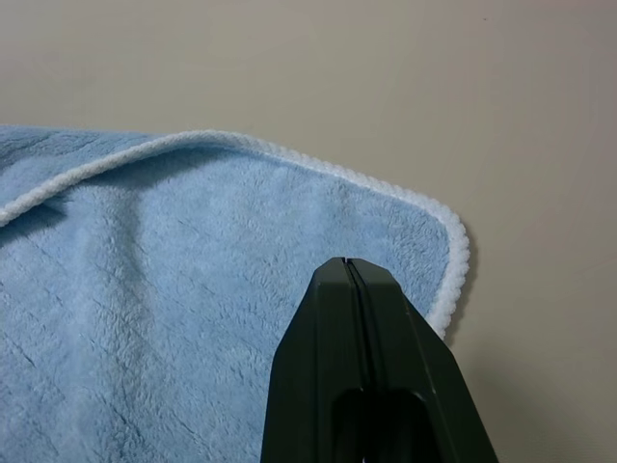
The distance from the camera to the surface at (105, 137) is 212 mm.
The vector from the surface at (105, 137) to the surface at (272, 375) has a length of 198 mm.
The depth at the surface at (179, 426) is 119 mm.
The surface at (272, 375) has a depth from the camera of 62 mm.
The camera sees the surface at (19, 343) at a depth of 142 mm.
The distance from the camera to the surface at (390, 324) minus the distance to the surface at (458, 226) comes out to -92 mm.
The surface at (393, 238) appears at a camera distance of 156 mm.
